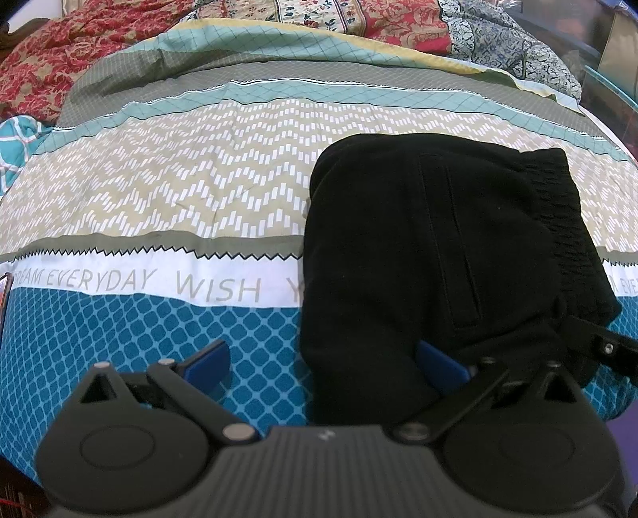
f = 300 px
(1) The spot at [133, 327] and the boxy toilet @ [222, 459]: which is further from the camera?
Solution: not found
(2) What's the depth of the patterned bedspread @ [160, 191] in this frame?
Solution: 242 mm
